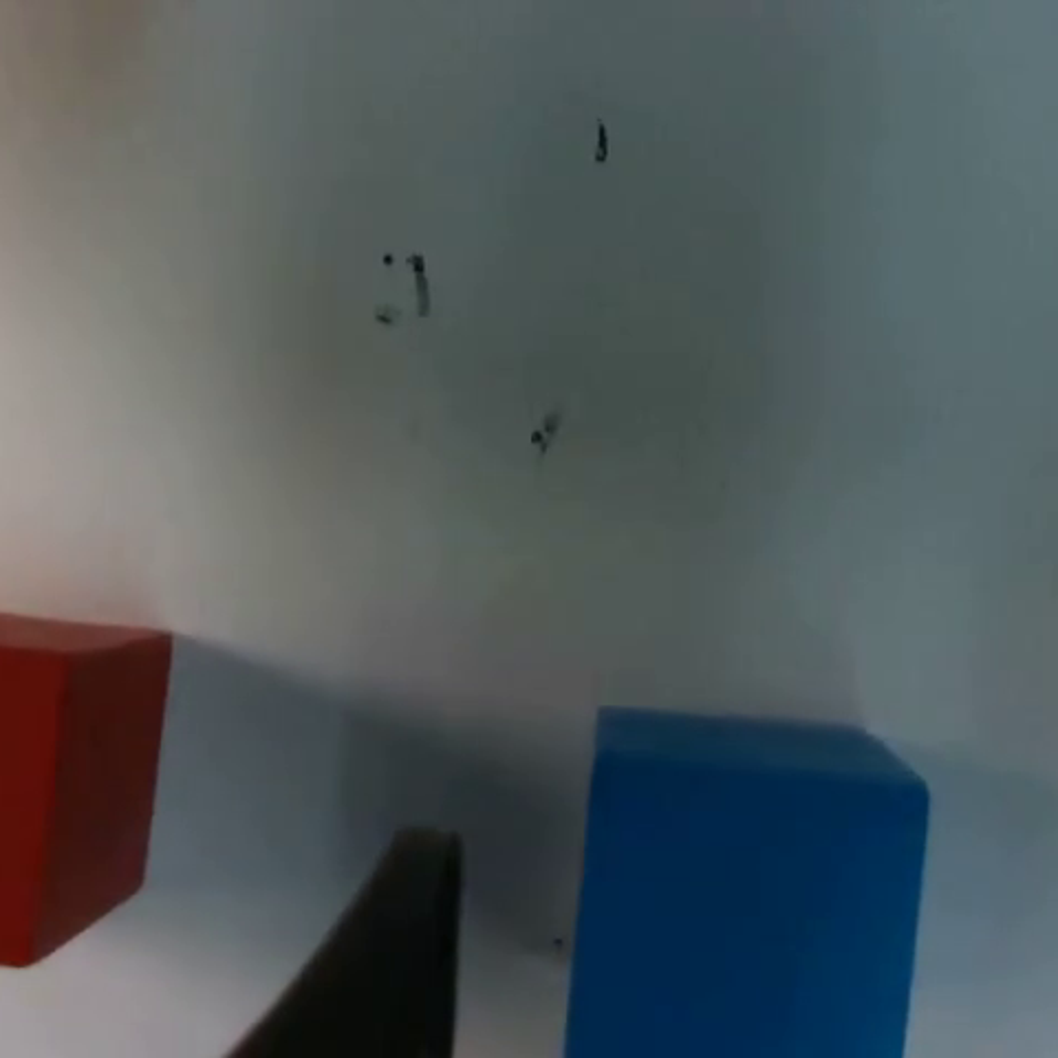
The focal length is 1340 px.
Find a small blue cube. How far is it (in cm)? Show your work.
Position in the image: (757, 860)
Endpoints: (584, 880), (917, 912)
Size in pixels = sqrt((917 - 584)**2 + (912 - 880)**2) = 335 px
Physical size ~ 4.9 cm
Depth = focal length * physical size / size in pixels = 1340 * 4.9 / 335 = 19.6 cm
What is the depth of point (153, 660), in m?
0.25
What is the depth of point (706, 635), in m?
0.25
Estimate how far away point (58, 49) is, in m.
0.26
